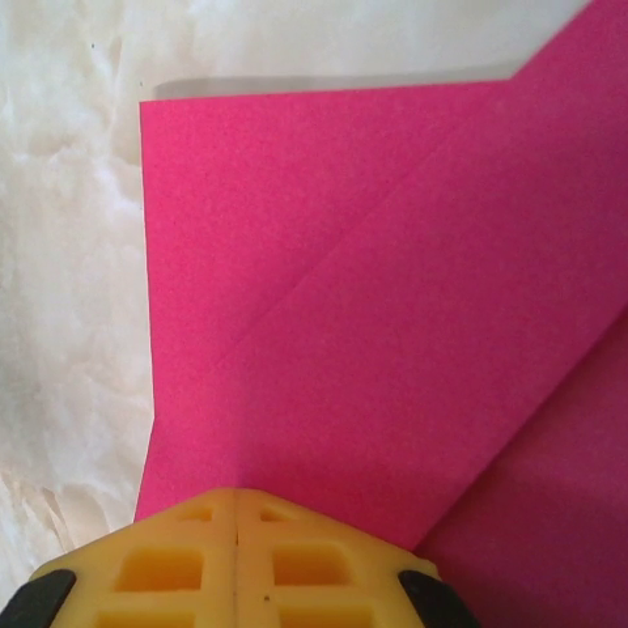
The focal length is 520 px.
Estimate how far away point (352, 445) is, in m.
0.073
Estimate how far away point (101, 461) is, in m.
0.130
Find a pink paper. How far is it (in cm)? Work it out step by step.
Position in the image: (385, 268)
Endpoints: (396, 542), (400, 89)
Size in pixels = √((400 − 396)² + (542 − 89)²) = 453 px
Actual size ≈ 5.9 cm
Distance from the camera = focal length × actual size ÷ size in pixels = 520 × 5.9 ÷ 453 = 6.8 cm
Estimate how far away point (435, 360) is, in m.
0.063
